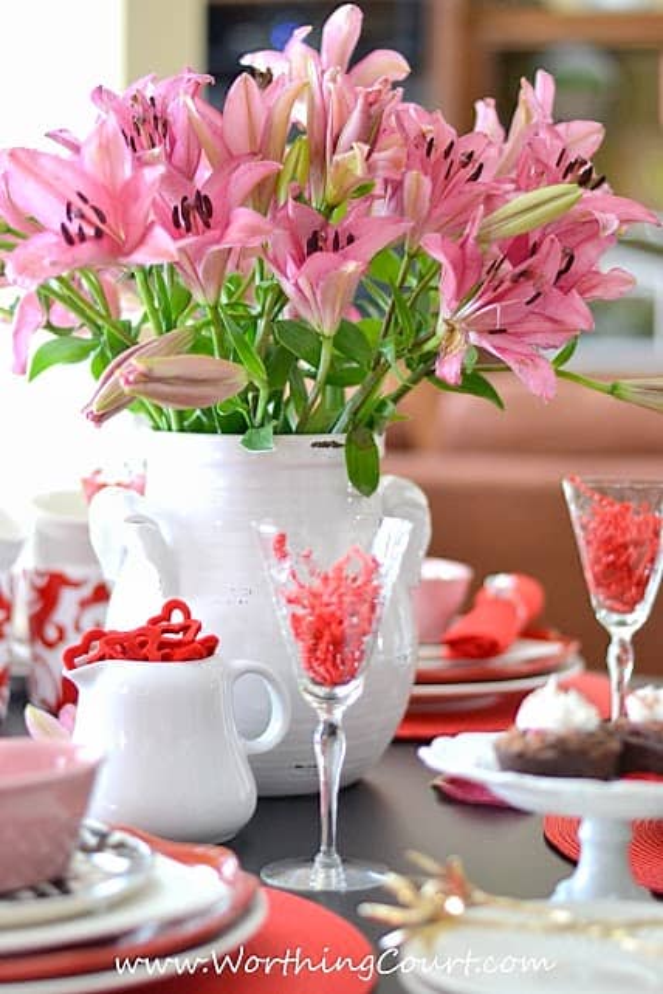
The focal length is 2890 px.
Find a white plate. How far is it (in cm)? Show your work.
Location: (488, 686)
Opposite edges: (411, 697), (583, 668)
Size in the image = sqrt((583 - 411)^2 + (697 - 668)^2) = 174 px
Physical size ≈ 16.2 cm
Depth = focal length * physical size / size in the image = 2890 * 16.2 / 174 = 269.1 cm
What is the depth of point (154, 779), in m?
2.19
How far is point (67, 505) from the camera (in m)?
2.75
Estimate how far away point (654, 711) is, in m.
2.06
